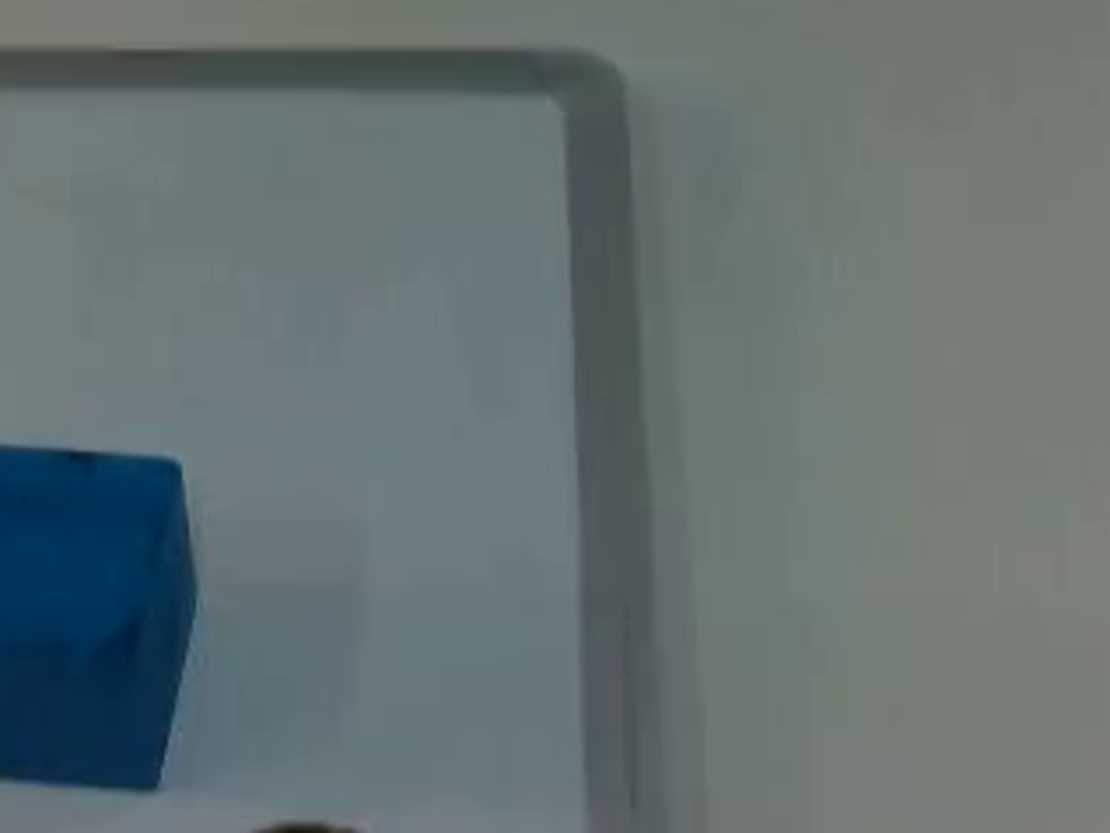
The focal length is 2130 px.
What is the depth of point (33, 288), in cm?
53.8
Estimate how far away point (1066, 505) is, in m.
0.496
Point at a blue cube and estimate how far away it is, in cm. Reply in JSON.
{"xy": [47, 586], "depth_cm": 41.4}
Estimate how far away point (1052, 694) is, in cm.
46.0
